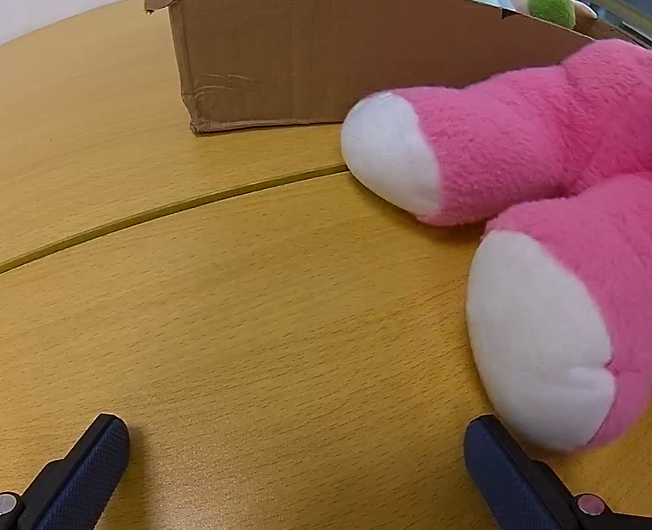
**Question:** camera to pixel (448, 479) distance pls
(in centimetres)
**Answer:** 10.4 cm

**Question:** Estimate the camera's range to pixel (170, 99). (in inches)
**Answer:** 9.6 in

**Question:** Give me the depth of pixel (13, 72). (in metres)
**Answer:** 0.349 m

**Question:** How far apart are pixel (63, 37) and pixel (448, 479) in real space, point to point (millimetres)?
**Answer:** 688 mm

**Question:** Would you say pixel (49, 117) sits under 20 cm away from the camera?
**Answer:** no

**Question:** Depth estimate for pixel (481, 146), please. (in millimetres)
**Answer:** 136 mm

